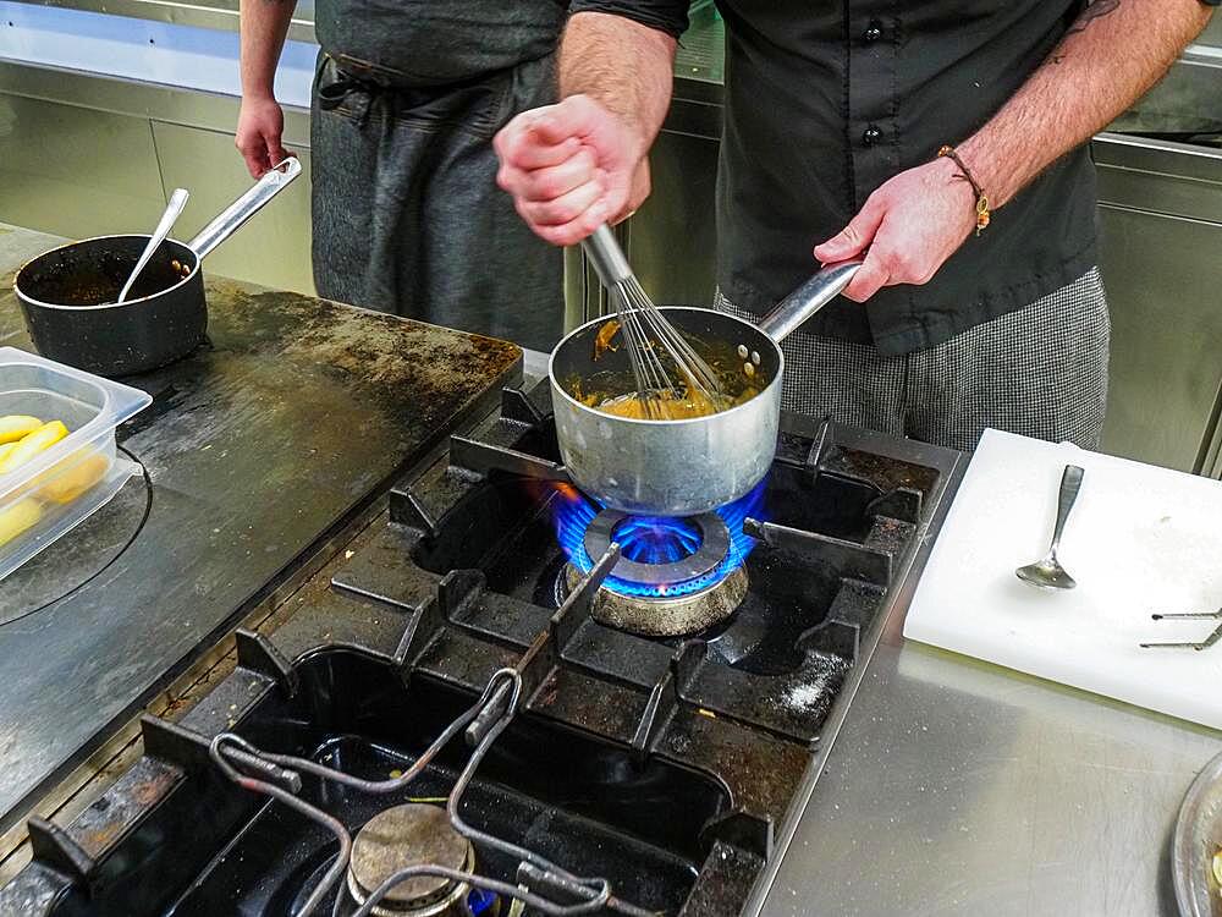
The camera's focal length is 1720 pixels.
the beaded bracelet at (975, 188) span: 0.07 meters
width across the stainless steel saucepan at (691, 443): 0.14 meters
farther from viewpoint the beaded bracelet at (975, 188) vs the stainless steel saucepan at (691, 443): The beaded bracelet
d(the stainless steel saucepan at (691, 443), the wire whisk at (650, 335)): 0.21 meters
